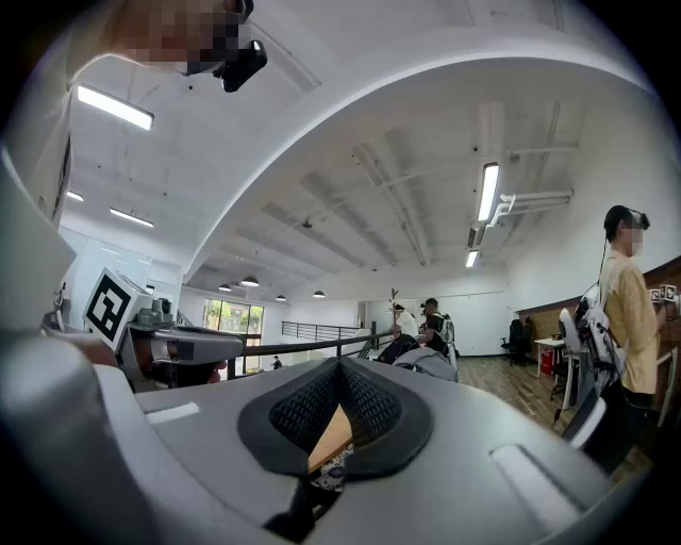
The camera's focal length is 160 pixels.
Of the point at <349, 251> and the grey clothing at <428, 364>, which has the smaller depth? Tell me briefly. the grey clothing at <428, 364>
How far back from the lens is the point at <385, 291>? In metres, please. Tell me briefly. 6.70 meters.
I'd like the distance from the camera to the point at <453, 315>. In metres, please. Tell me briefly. Somewhere near 4.93 meters.
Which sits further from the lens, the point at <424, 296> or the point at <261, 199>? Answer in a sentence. The point at <424, 296> is further away.
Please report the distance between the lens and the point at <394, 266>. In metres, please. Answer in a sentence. It's roughly 6.71 meters from the lens.
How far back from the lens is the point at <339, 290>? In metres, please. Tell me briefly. 7.87 meters.
